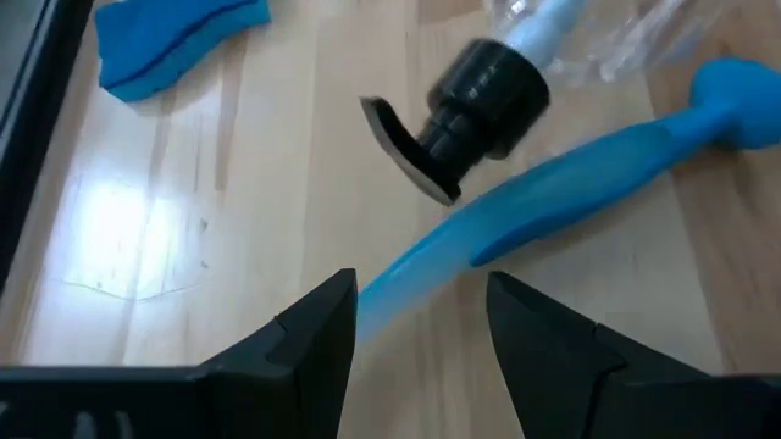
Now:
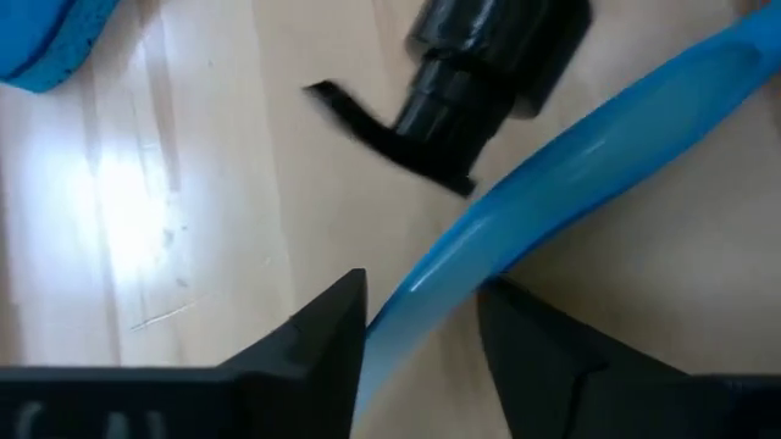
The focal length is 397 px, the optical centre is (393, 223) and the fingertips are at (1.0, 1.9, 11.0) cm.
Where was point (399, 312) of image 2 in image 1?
[382, 291]
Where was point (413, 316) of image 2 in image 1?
[394, 295]
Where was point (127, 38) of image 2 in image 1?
[210, 75]
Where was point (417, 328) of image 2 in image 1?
[395, 307]
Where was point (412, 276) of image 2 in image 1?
[398, 262]
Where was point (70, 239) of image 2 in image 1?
[115, 218]
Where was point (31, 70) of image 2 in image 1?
[128, 84]
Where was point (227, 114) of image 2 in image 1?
[277, 139]
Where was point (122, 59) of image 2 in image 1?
[203, 88]
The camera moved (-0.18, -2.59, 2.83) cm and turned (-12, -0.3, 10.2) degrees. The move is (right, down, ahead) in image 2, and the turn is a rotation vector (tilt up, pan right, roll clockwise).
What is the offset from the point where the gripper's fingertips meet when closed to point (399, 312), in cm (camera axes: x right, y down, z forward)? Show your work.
In image 1: (382, 291)
Lens distortion: small
Corrected for the turn = (382, 291) rotated by (12, 0.3, -10.2) degrees = (389, 208)
Shift in y = 208 - 312 = -104 px
Pixels from centre = 208 - 223 = -15 px
Depth = (focal length * move down - pixels from centre * move ahead) / shift = (397 * (-2.59) - (-15) * 2.83) / (-104) = (-1028.23 - (-42.45)) / (-104) = -985.78 / (-104) = 9.5 cm
Right of the camera = (x - centre x) * depth / focal length = (399 - 393) * 9.5 / 397 = 0.1 cm
Down from the camera = (y - centre y) * depth / focal length = (312 - 223) * 9.5 / 397 = 2.1 cm
From the fingertips = (right, down, depth) - fingertips = (0.1, 2.1, 9.5) - (1.0, 1.9, 11.0) = (-0.9, 0.2, -1.5) cm
Is that point where the fingertips would close? yes
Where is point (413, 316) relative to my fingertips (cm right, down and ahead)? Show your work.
In image 1: (394, 295)
Lens distortion: small
Corrected for the turn = (394, 295) rotated by (12, 0.3, -10.2) degrees = (401, 210)
Shift in y = 210 - 316 = -106 px
Pixels from centre = 210 - 223 = -13 px
Depth = (focal length * move down - pixels from centre * move ahead) / shift = (397 * (-2.59) - (-13) * 2.83) / (-106) = (-1028.23 - (-36.79)) / (-106) = -991.44 / (-106) = 9.4 cm
Right of the camera = (x - centre x) * depth / focal length = (413 - 393) * 9.4 / 397 = 0.5 cm
Down from the camera = (y - centre y) * depth / focal length = (316 - 223) * 9.4 / 397 = 2.2 cm
From the fingertips = (right, down, depth) - fingertips = (0.5, 2.2, 9.4) - (1.0, 1.9, 11.0) = (-0.5, 0.3, -1.6) cm
Is that point where the fingertips would close? yes
